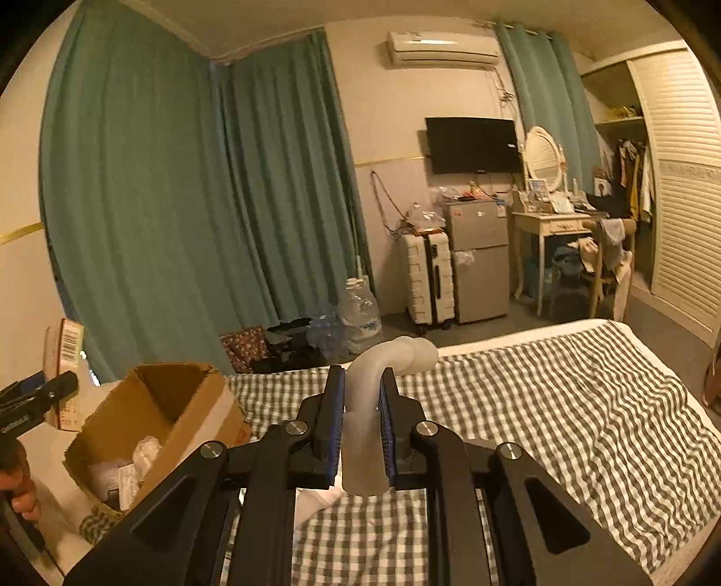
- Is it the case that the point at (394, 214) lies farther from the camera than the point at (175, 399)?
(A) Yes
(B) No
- (A) Yes
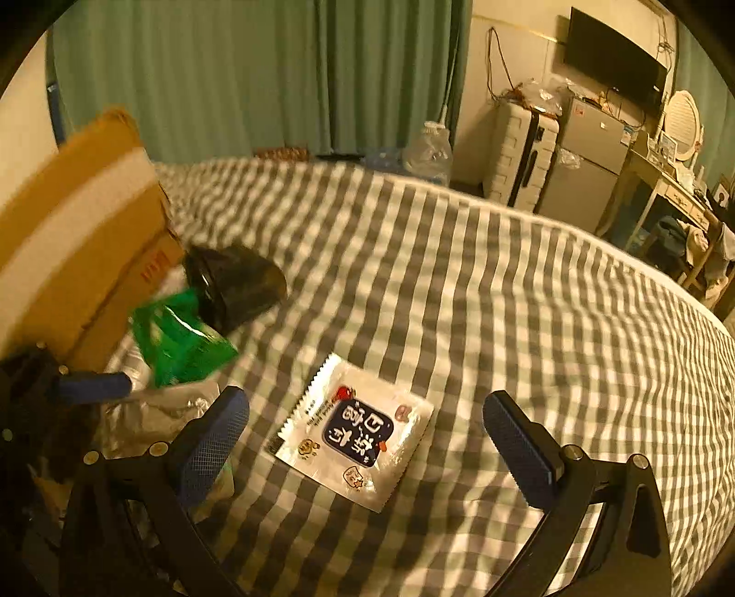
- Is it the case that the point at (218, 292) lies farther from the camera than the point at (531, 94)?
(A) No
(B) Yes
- (A) No
